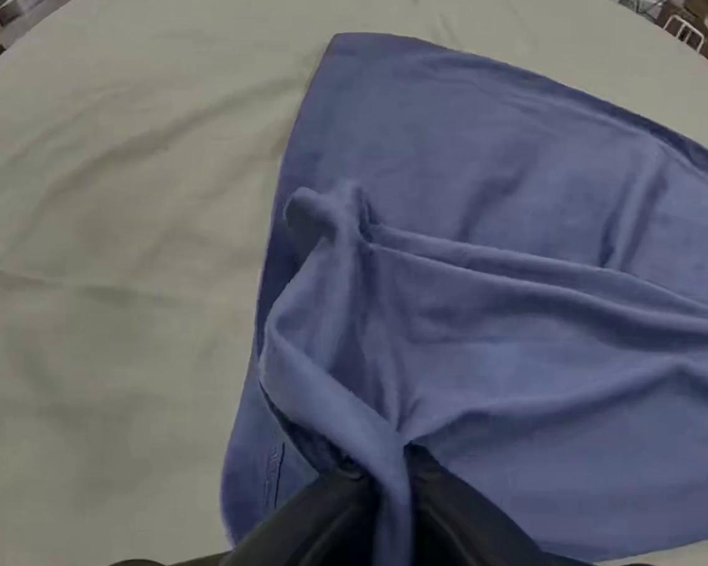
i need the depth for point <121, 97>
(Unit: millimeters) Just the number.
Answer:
238
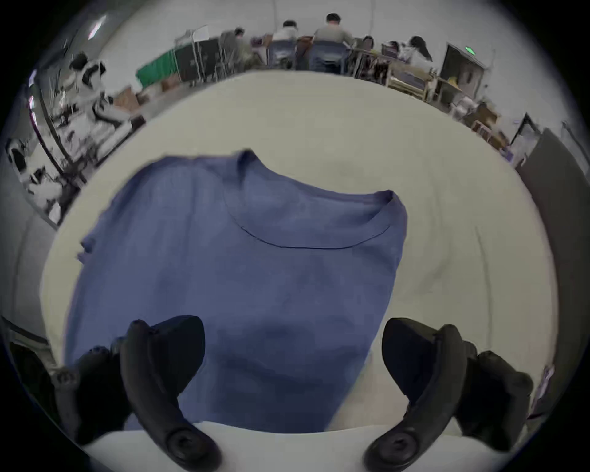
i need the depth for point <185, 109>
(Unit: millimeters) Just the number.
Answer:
397
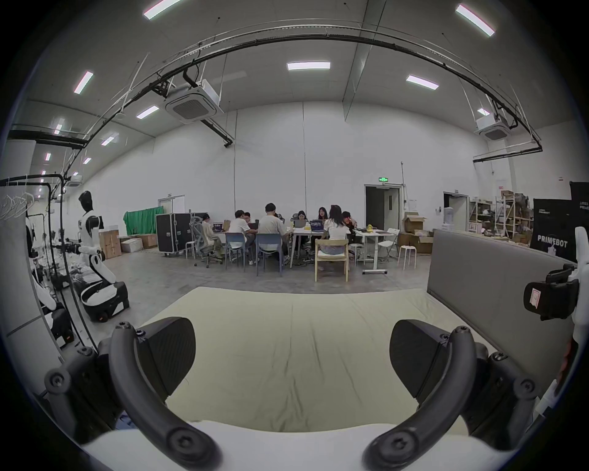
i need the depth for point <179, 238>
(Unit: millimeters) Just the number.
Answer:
4572
